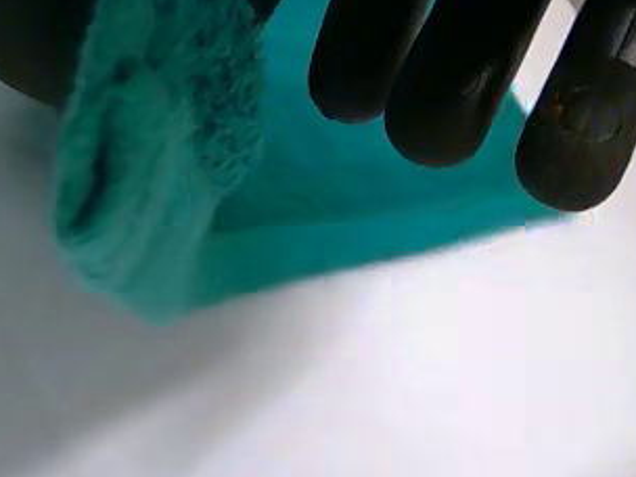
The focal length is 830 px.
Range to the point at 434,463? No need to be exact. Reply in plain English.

0.26 m, roughly.

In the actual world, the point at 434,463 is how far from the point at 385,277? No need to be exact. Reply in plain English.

Approximately 0.06 m.

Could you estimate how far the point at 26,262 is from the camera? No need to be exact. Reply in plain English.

Close to 0.19 m.

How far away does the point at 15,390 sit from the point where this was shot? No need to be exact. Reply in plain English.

It's 0.17 m away.

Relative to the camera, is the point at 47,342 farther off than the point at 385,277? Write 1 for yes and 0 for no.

0

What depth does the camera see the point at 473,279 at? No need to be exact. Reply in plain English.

Roughly 0.32 m.

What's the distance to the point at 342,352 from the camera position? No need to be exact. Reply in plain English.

0.25 m.

